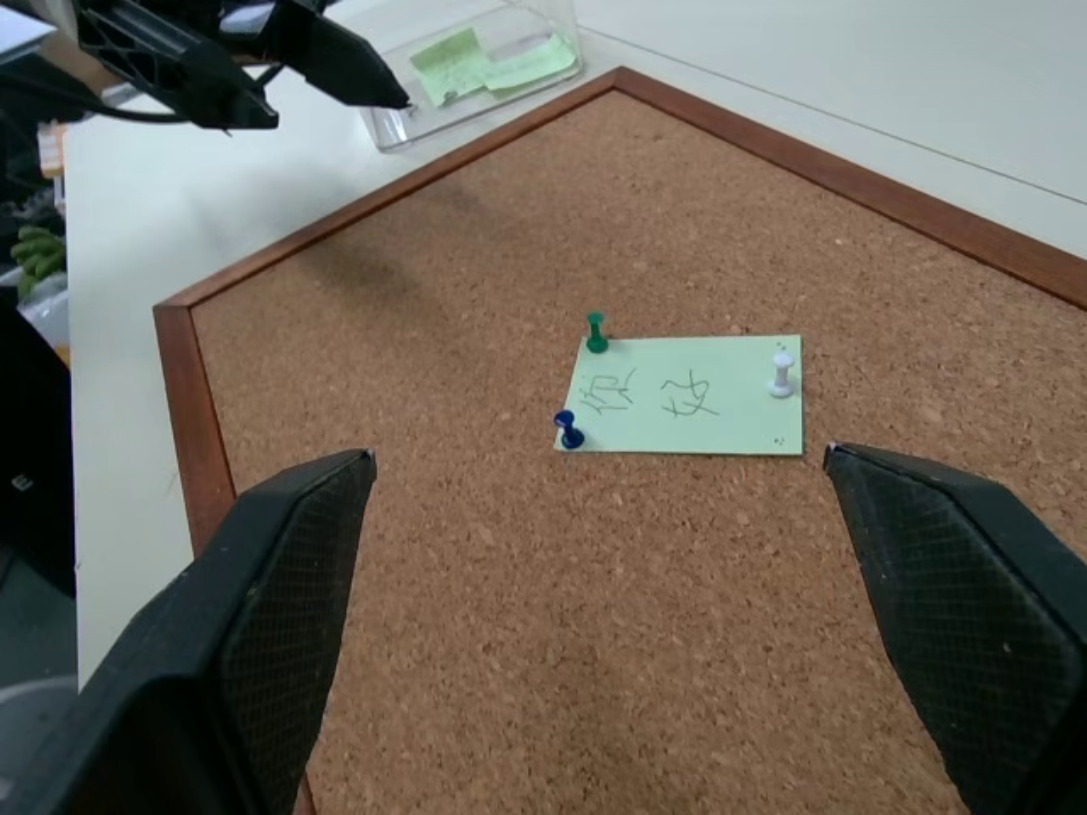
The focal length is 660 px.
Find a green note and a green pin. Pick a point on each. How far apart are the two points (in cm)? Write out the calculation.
Green note: at (688, 394), depth ≈ 21.9 cm
Green pin: at (593, 328), depth ≈ 23.8 cm
Difference in the image plane ≈ 3.8 cm
Depth difference = 23.8 - 21.9 = 1.9 cm
Total distance = √(difference in the image plane² + depth difference²) = √(3.8² + 1.9²) = 4.2 cm
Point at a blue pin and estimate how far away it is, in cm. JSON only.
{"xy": [569, 433], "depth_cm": 21.5}
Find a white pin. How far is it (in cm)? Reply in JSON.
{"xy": [782, 370], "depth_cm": 20.5}
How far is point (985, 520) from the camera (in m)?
0.069
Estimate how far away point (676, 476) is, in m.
0.200
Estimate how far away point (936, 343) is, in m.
0.208
